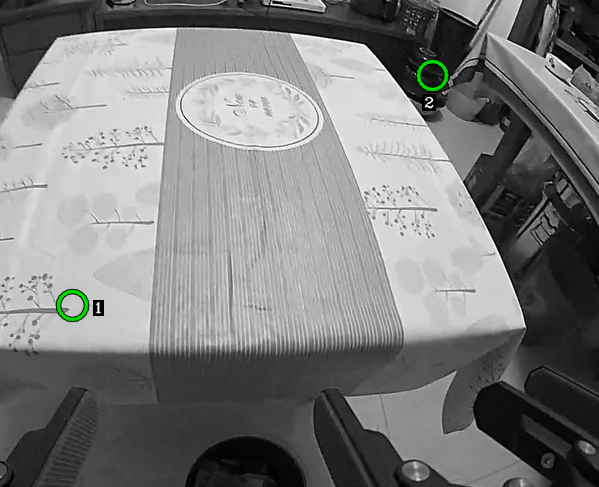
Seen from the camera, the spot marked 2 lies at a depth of two hundred twelve centimetres.
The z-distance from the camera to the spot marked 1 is thirty centimetres.
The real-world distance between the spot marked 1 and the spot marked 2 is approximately two hundred thirty-six centimetres.
